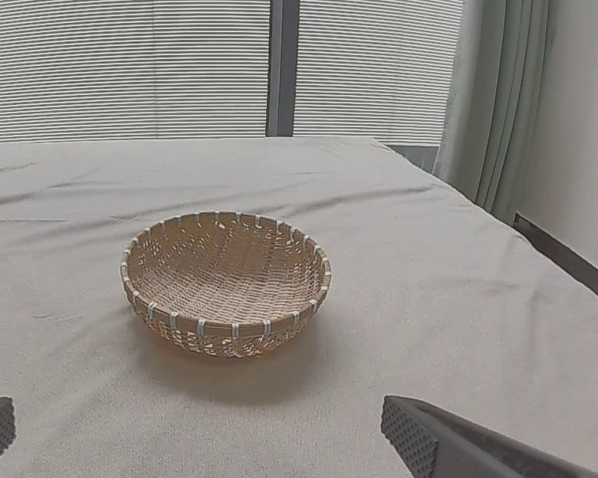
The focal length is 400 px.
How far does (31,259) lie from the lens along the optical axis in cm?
57.6

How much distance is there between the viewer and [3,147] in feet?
3.606

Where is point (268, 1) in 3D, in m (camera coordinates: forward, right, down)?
(1.371, -0.081, -0.903)

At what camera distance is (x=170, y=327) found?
42.2 centimetres

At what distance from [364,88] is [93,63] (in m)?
1.048

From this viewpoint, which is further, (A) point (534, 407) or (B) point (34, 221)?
(B) point (34, 221)

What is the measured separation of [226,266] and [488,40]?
1.404 m

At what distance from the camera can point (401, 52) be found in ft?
4.821

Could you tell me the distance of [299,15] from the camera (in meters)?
1.300

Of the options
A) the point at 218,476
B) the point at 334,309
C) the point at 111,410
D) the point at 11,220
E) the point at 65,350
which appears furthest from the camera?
the point at 11,220

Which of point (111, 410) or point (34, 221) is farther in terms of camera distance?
point (34, 221)

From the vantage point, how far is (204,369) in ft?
1.453

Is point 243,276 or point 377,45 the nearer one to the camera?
point 243,276

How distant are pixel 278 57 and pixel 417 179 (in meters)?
0.668

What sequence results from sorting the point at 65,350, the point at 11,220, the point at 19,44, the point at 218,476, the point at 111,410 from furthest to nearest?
the point at 19,44
the point at 11,220
the point at 65,350
the point at 111,410
the point at 218,476

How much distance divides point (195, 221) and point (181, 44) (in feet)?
3.445

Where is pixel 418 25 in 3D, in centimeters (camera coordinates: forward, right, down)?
(143.3, 49.5, -80.4)

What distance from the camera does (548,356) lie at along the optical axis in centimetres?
53.0

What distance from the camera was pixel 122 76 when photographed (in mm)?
1322

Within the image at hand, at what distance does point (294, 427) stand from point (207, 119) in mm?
1341

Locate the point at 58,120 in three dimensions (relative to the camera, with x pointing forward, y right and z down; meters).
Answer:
(1.303, -0.915, -0.458)

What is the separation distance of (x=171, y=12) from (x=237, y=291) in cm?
119.9

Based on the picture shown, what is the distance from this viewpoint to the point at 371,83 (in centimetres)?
149.8
